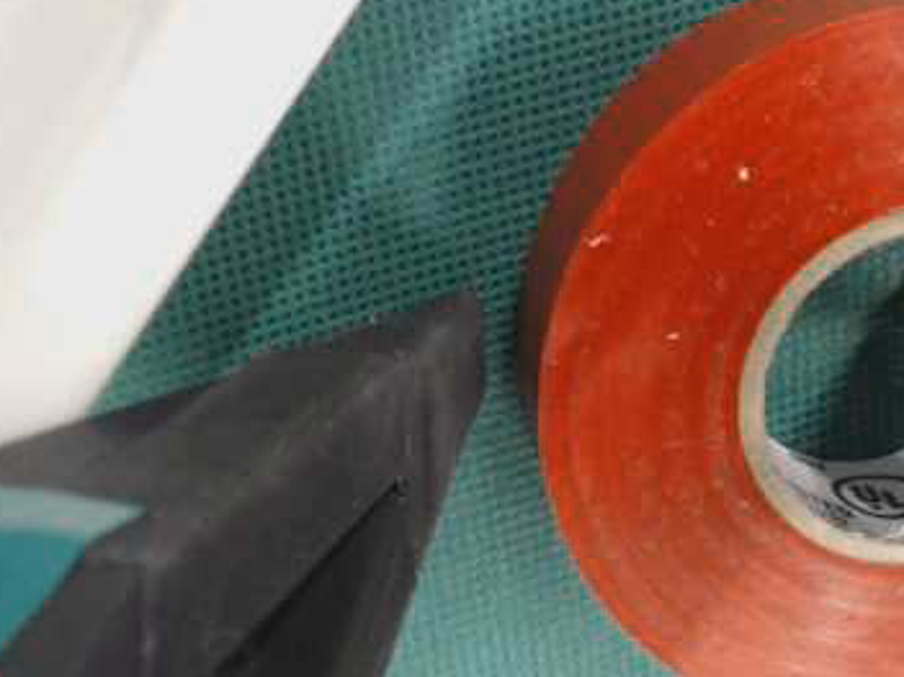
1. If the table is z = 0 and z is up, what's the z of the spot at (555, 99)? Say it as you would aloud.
zero inches
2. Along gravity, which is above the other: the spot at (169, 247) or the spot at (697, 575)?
the spot at (169, 247)
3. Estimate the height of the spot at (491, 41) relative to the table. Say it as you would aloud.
zero inches
